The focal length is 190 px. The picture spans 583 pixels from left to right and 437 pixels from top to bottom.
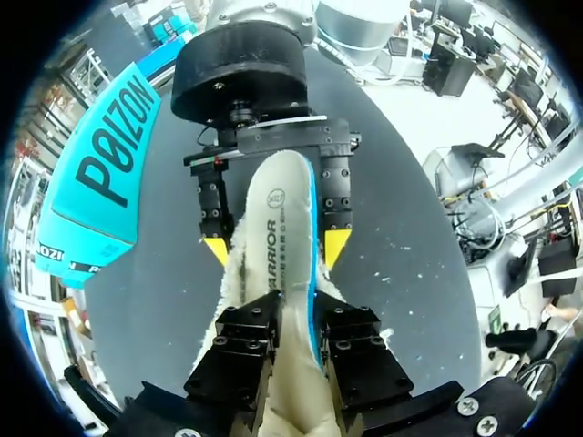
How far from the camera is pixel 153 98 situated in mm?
275

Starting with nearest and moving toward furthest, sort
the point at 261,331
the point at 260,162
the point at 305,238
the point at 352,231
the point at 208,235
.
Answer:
1. the point at 261,331
2. the point at 305,238
3. the point at 208,235
4. the point at 352,231
5. the point at 260,162

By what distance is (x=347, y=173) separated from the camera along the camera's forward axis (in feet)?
0.421

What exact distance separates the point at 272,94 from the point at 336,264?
0.473ft

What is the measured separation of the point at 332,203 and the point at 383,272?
87 millimetres

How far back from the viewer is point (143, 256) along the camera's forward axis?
197mm

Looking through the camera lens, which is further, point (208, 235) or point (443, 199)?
point (443, 199)

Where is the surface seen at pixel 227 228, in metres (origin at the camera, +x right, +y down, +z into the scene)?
(-0.056, 0.004, 0.149)

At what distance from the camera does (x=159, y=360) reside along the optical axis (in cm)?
15.4

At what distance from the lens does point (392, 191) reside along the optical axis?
0.606 feet

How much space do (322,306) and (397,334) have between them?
116 millimetres

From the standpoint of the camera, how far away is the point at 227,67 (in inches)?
2.45

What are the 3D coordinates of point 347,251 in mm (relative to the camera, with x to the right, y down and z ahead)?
(47, 26, 172)

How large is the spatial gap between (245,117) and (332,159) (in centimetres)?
6.3

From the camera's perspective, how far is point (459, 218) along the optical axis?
684mm

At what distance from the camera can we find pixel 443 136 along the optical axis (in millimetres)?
1030

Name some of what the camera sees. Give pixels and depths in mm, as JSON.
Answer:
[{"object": "insole", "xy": [277, 247], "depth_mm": 121}]
